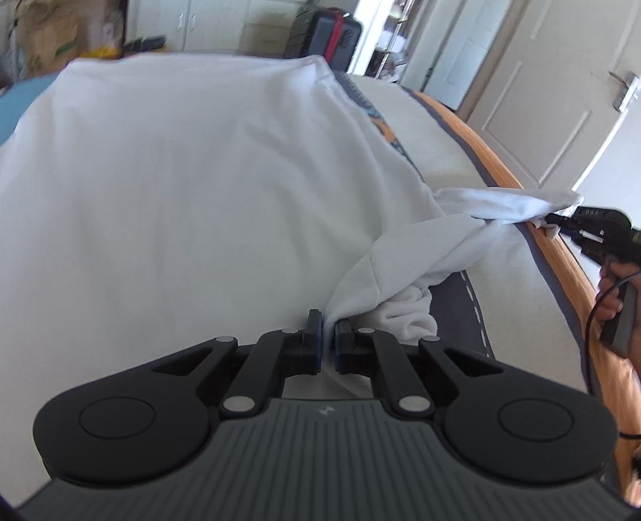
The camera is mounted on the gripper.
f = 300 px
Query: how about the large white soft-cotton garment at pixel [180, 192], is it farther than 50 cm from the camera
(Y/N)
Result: N
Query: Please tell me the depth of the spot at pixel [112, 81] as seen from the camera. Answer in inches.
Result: 11.5 in
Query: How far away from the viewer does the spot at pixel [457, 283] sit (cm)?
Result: 20.8 cm
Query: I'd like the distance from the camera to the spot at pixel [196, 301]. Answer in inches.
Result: 5.8 in
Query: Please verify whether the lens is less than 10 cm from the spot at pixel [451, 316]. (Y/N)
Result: N
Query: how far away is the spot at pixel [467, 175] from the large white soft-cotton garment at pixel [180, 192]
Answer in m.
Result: 0.328 m
